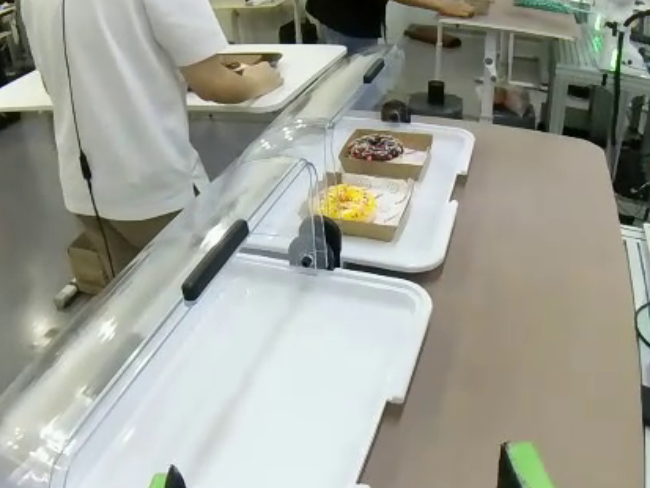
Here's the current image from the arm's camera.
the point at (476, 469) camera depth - 50.1 centimetres
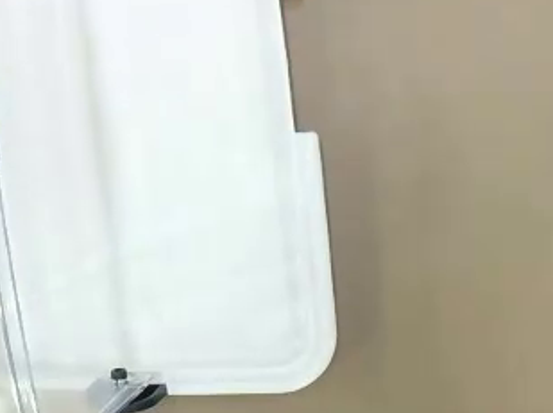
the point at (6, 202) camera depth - 44.3 centimetres
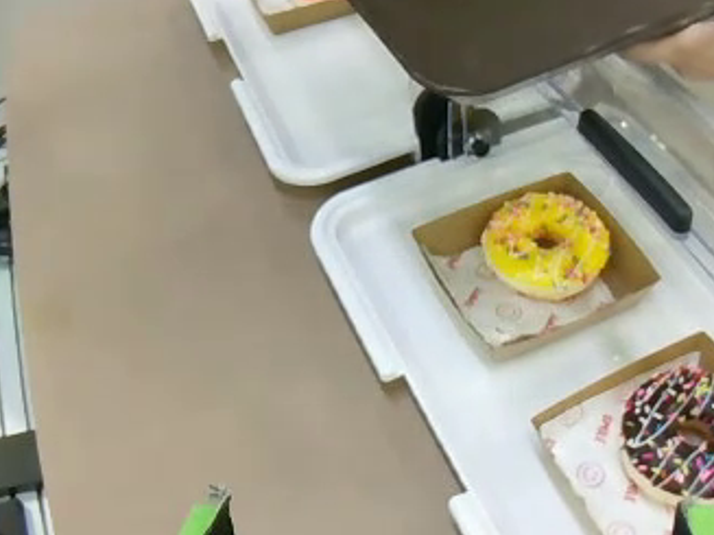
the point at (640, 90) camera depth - 42.4 centimetres
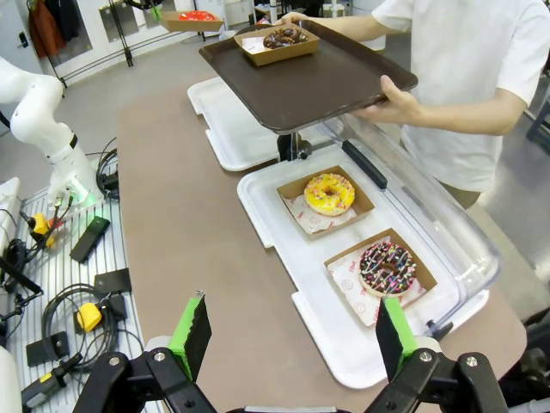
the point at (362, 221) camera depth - 55.9 centimetres
